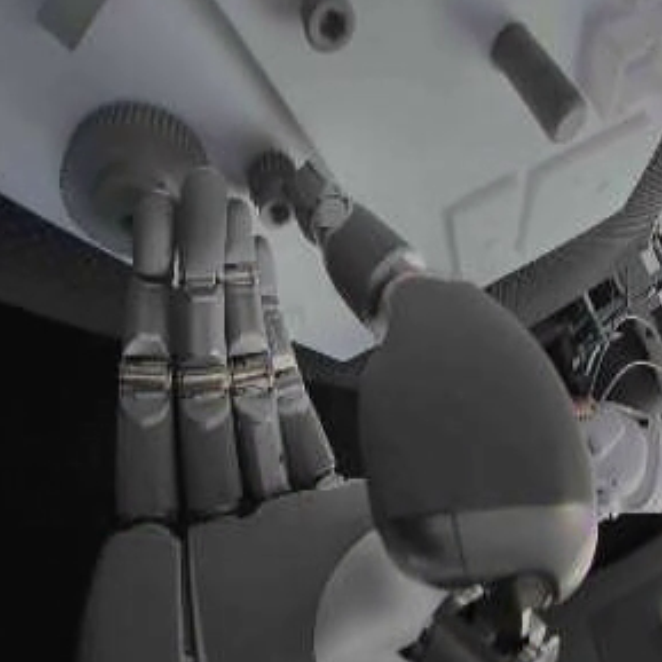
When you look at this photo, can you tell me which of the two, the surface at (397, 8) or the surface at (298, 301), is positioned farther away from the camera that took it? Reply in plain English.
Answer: Comparing the surface at (397, 8) with the surface at (298, 301), the object at greater depth is the surface at (298, 301).
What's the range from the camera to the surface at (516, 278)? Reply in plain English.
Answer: The estimated depth of the surface at (516, 278) from the camera is 12.8 inches.
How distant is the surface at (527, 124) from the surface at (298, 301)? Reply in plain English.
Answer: The surface at (298, 301) and the surface at (527, 124) sit about 6.8 inches from each other.
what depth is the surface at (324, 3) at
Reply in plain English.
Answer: The surface at (324, 3) is at a depth of 2.1 inches.
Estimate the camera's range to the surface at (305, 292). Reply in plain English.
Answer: The distance from the camera to the surface at (305, 292) comes out to 8.5 inches.
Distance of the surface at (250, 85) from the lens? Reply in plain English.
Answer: In this image, the depth of the surface at (250, 85) is roughly 3.5 inches.
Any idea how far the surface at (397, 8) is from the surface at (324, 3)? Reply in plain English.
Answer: As the crow flies, the surface at (397, 8) to the surface at (324, 3) is 1.2 inches.
